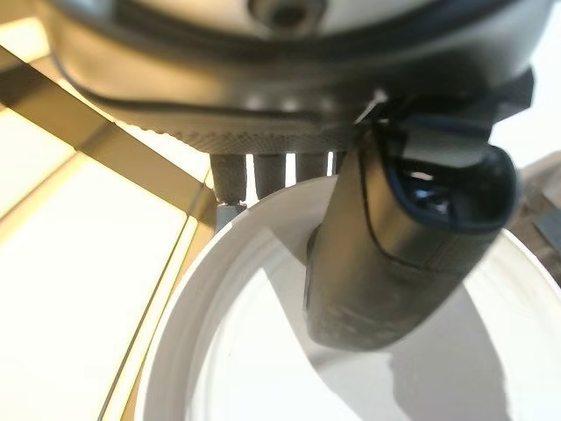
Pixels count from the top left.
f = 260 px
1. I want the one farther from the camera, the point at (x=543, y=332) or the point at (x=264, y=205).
The point at (x=543, y=332)
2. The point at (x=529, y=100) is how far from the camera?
Roughly 54 millimeters
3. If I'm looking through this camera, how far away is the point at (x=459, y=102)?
Roughly 53 millimeters
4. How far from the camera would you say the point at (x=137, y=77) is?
Roughly 51 millimeters
